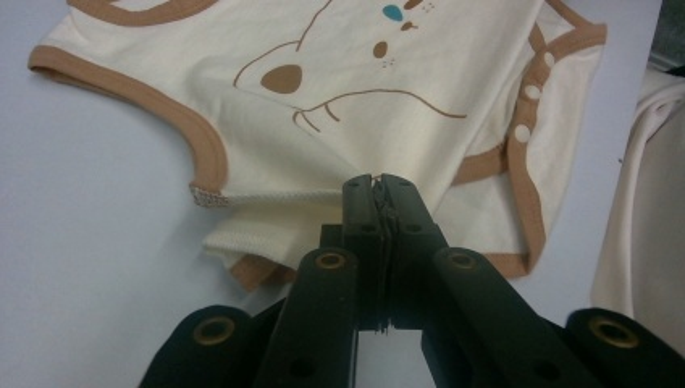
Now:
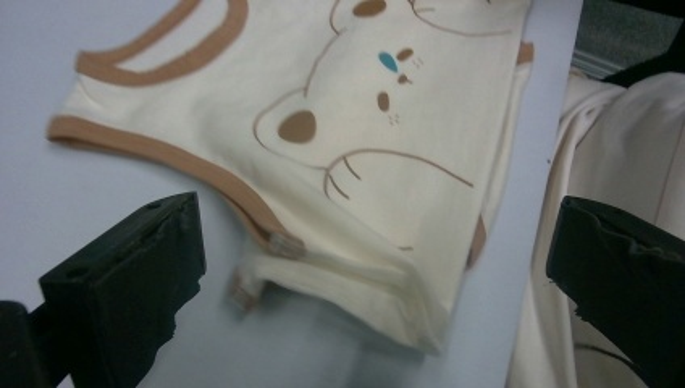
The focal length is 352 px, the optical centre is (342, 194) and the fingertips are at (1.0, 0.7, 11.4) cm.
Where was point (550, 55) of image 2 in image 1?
[626, 40]
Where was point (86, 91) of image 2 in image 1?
[75, 24]
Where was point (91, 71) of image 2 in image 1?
[82, 5]
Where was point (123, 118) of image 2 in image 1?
[107, 56]
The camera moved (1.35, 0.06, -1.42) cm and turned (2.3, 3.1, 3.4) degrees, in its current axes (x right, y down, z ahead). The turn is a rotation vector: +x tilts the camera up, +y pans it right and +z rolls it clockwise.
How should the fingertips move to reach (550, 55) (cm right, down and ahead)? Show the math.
Same point in image 1: (626, 40)
Lens distortion: small
With the camera's turn undone = (626, 40) rotated by (-2.3, -3.1, -3.4) degrees = (583, 47)
Parallax in x = 583 − 550 = 33 px
Pixels from centre = 583 − 342 = 241 px
Depth = (focal length × move right − pixels from centre × move ahead) / parallax = (352 × 1.35 − 241 × (-1.42)) / 33 = (475.2 − (-342.22)) / 33 = 817.42 / 33 = 24.8 cm
Right of the camera ≈ 14.8 cm
Down from the camera ≈ -9.9 cm
Offset = (right, down, depth) − fingertips = (14.8, -9.9, 24.8) − (1.0, 0.7, 11.4) = (13.8, -10.6, 13.4) cm
Between the fingers? no
